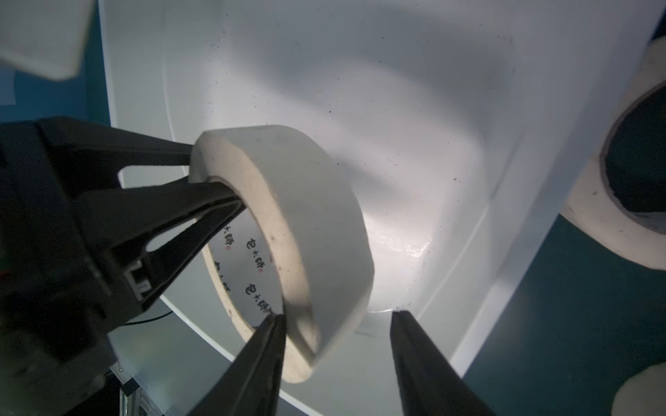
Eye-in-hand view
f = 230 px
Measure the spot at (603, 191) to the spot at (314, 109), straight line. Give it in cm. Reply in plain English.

Looks like 20.7 cm.

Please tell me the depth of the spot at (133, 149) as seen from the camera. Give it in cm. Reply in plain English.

I'd estimate 10.9 cm.

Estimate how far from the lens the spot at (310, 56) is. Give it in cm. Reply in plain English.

Approximately 21.3 cm.

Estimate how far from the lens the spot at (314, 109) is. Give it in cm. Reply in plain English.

Approximately 22.3 cm.

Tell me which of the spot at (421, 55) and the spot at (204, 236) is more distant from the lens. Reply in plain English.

The spot at (421, 55), it's more distant.

